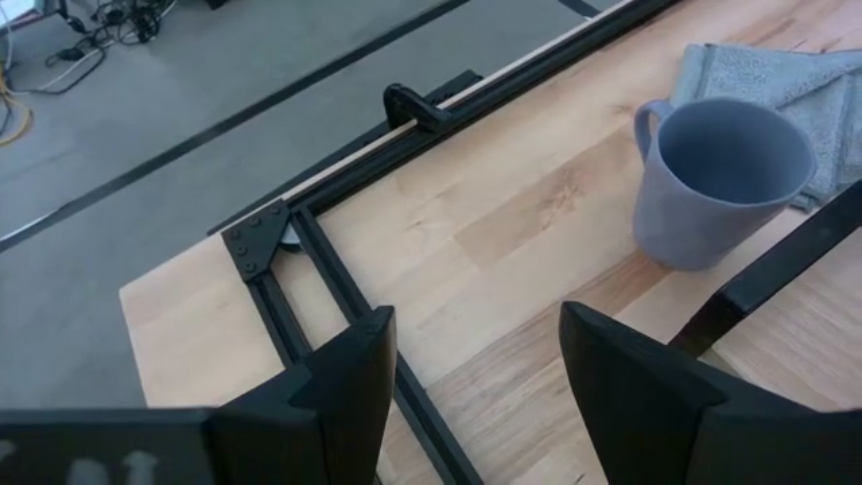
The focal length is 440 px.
After a horizontal flip of this photo, the handle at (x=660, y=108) would be on which side of the gripper: left or right? Left
Pulling the handle toward the side edge of the photo it's farthest from: right or left? Left
Turn this picture through a full turn: is the grey-blue mug then on the left or right of it? Right
Sideways bump of the grey-blue mug with the gripper: leading edge is right or left, camera view? Right
